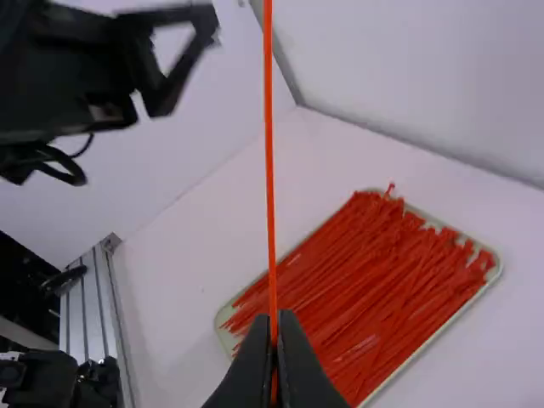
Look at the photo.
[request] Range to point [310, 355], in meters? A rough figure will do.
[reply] Its depth is about 0.07 m.
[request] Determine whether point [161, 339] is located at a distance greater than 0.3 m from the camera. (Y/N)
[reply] Y
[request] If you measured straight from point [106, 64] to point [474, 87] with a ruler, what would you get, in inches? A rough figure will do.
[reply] roughly 20 in
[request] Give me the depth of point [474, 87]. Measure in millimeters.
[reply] About 489 mm from the camera.
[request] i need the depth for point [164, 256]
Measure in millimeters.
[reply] Maybe 753 mm.
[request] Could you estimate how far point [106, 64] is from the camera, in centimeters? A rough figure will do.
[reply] Maybe 21 cm.
